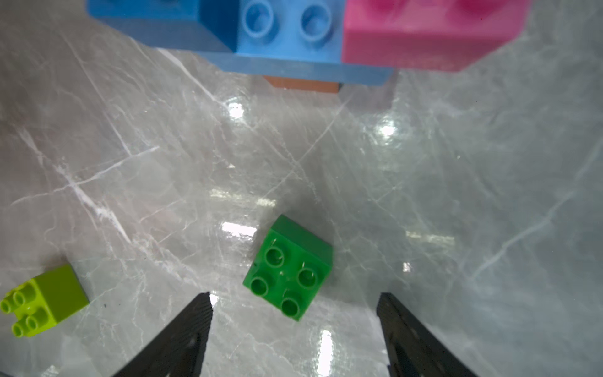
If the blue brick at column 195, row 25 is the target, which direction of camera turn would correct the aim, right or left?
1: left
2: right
1: left
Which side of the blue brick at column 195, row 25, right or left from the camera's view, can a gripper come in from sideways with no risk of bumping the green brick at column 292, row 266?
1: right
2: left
2: left
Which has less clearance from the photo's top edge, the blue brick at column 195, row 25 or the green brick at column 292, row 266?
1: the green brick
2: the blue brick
2: the blue brick
